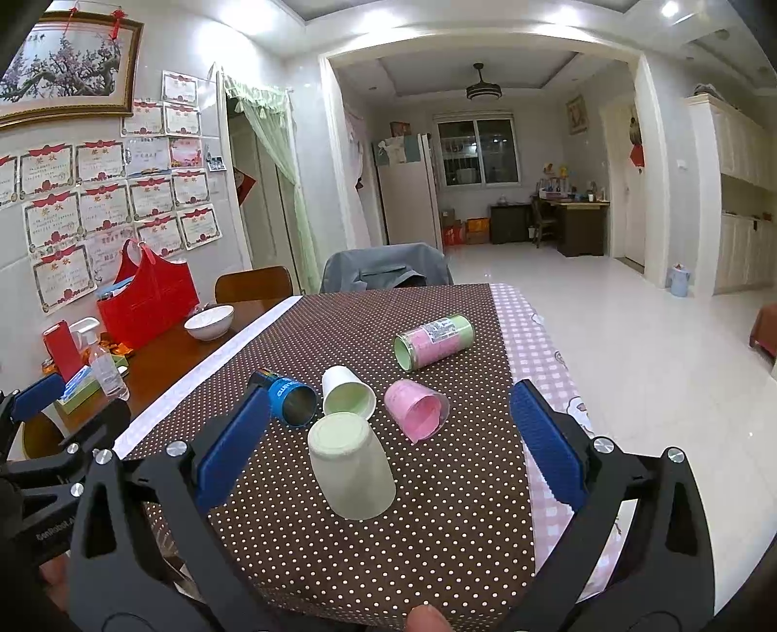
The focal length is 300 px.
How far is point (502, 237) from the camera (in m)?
4.57
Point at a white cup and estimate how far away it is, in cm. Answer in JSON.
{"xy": [349, 462], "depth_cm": 22.7}
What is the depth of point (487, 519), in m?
0.22
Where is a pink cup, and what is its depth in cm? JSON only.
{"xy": [419, 409], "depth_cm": 35.0}
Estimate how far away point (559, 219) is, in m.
3.60
